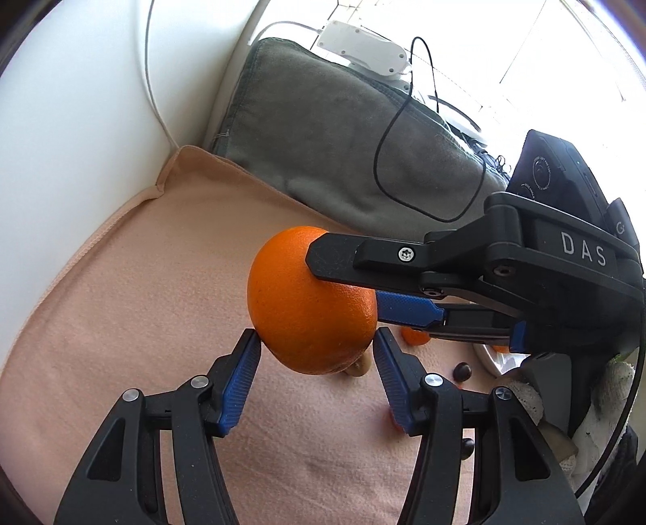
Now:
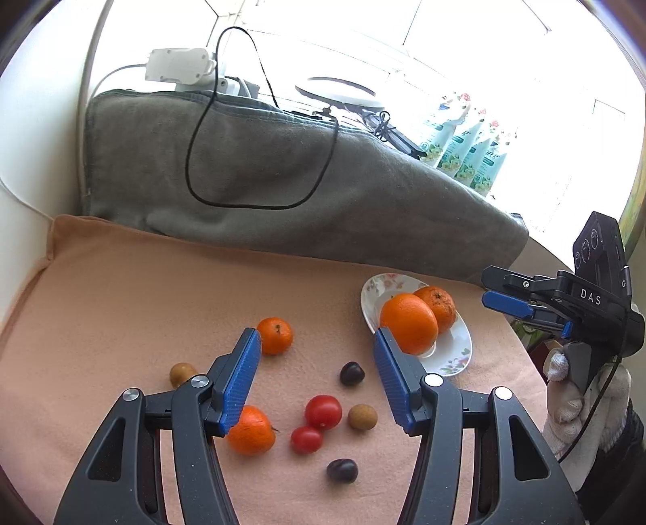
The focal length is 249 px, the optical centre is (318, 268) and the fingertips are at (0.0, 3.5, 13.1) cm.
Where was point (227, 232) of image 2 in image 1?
[378, 224]
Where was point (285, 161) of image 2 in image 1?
[446, 180]
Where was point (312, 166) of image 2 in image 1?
[460, 190]
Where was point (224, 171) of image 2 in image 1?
[396, 169]
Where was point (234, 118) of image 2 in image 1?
[426, 127]
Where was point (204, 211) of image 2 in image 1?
[361, 197]
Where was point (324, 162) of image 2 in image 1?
[473, 191]
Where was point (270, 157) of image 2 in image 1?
[438, 173]
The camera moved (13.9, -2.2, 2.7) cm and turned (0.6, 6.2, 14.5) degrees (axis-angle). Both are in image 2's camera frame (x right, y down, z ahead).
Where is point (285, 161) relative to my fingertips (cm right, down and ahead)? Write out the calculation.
Same point in image 1: (446, 180)
Lens distortion: too large to triangulate
Depth ≈ 26.3 cm
Right of the camera ≈ -3.7 cm
Down from the camera ≈ -12.1 cm
From the fingertips = (right, down, depth) − fingertips = (-3.7, -12.1, 26.3) − (0.0, 3.5, 13.1) = (-3.7, -15.6, 13.2) cm
Is that point where the fingertips would close? no
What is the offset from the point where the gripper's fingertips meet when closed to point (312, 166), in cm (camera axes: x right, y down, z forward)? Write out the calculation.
Same point in image 1: (460, 190)
Lens distortion: too large to triangulate
Depth ≈ 27.4 cm
Right of the camera ≈ -0.7 cm
Down from the camera ≈ -11.9 cm
From the fingertips = (right, down, depth) − fingertips = (-0.7, -11.9, 27.4) − (0.0, 3.5, 13.1) = (-0.7, -15.4, 14.3) cm
Is that point where the fingertips would close? no
